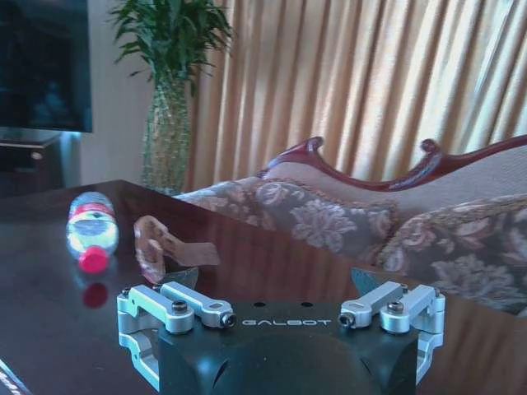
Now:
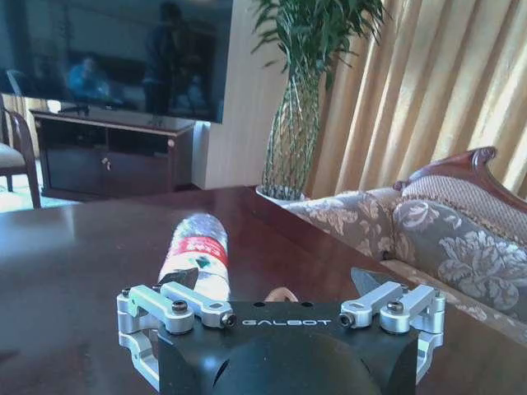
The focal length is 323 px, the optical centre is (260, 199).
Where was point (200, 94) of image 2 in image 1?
[61, 102]
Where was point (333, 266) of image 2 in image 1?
[190, 218]
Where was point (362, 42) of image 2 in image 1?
[218, 55]
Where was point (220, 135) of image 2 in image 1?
[92, 145]
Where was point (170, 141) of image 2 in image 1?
[36, 154]
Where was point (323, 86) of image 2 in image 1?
[188, 94]
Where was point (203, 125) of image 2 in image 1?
[72, 136]
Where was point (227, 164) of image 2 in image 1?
[104, 173]
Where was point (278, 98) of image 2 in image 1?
[148, 105]
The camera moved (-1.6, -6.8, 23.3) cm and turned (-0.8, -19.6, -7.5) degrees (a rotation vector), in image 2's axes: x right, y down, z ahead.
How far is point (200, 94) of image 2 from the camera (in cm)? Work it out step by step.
In image 1: (61, 102)
Lens distortion: small
Corrected for the turn = (61, 102) rotated by (0.8, 19.6, 7.5) degrees = (203, 94)
Parallax in x = 203 - 200 = 3 px, too small to triangulate
Depth ≈ 221.1 cm
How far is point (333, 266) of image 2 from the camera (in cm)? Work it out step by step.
In image 1: (190, 218)
Lens distortion: small
Corrected for the turn = (190, 218) rotated by (0.8, 19.6, 7.5) degrees = (300, 211)
Parallax in y = 211 - 266 = -55 px
Pixels from centre = 211 - 199 = 12 px
Depth = (focal length × move down - pixels from centre × move ahead) / parallax = (323 × (-6.8) - 12 × 23.3) / (-55) = (-2196.4 - 279.6) / (-55) = -2476 / (-55) = 45.0 cm
